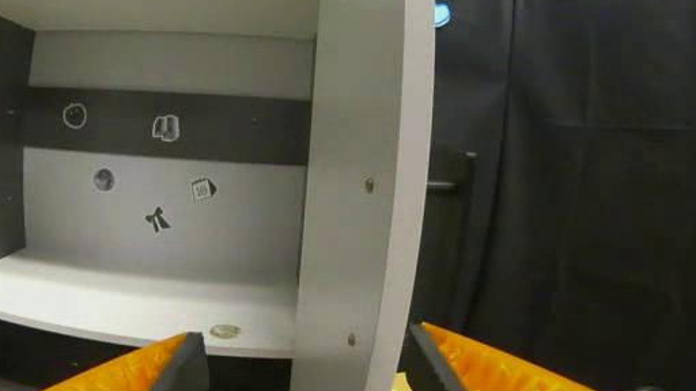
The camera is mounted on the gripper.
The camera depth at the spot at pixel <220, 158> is 0.702 metres.
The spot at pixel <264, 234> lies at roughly 0.740 metres from the camera.
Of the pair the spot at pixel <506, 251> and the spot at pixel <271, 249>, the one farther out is the spot at pixel <506, 251>.
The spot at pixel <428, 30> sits 0.175 metres from the camera.
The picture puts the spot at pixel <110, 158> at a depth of 0.656 metres.
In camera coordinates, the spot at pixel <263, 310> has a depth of 0.585 metres.
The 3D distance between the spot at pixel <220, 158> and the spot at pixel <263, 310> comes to 0.295 metres.
